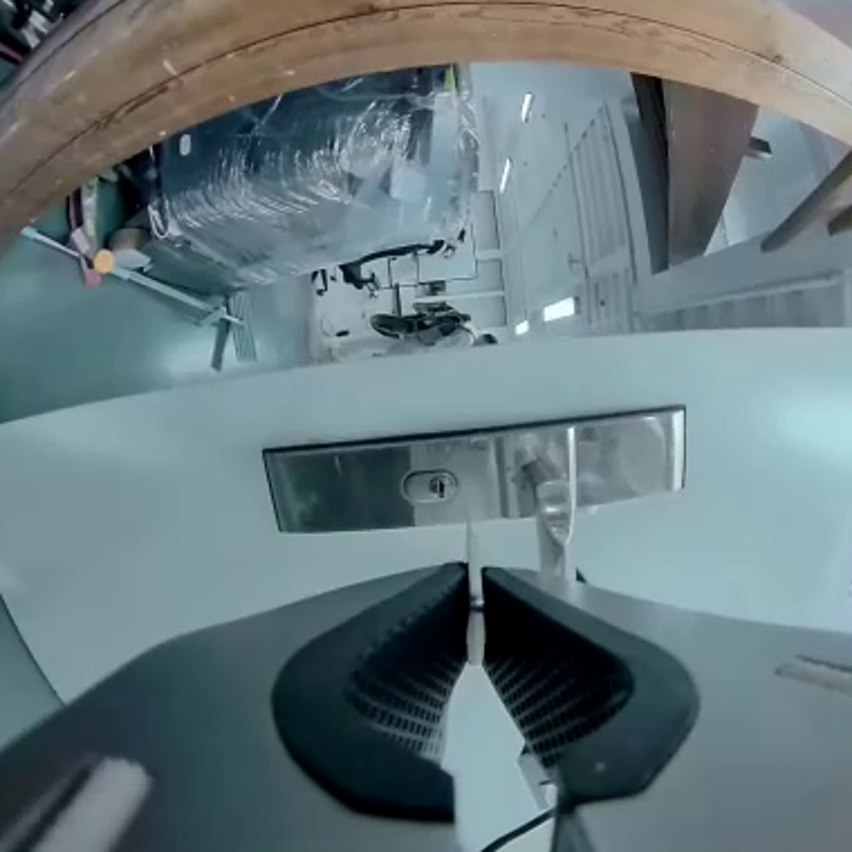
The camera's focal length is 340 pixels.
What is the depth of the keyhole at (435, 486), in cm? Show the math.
Actual size ≈ 4.1 cm
Opposite edges: (400, 486), (458, 486)
Size in the image = 458 - 400 = 58 px
Distance = focal length × actual size / size in the image = 340 × 4.1 / 58 = 24.0 cm
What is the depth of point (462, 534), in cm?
24.6
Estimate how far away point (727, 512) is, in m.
0.255
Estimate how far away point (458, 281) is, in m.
4.206
